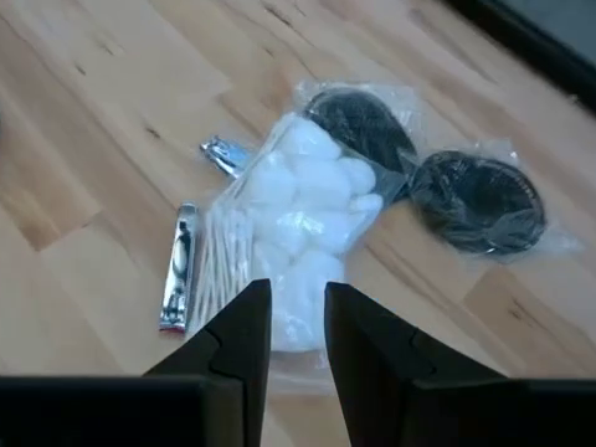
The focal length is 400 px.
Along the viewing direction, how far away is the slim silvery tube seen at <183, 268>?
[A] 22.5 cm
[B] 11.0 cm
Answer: [A]
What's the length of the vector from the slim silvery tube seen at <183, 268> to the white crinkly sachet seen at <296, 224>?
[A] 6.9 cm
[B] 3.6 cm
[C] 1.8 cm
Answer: [A]
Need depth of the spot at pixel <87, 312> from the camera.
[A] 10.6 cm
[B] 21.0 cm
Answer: [B]
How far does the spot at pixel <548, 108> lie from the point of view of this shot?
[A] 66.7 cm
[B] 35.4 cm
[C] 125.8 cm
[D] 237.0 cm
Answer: [B]
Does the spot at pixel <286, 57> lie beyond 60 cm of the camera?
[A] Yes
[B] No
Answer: [B]
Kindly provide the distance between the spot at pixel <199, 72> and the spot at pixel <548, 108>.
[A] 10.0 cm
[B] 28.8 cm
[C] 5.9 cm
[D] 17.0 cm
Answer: [B]
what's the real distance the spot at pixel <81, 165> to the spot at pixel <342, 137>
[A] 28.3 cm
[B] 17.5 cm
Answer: [B]
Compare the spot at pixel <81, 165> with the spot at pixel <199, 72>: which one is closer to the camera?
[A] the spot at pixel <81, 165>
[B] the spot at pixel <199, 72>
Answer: [A]
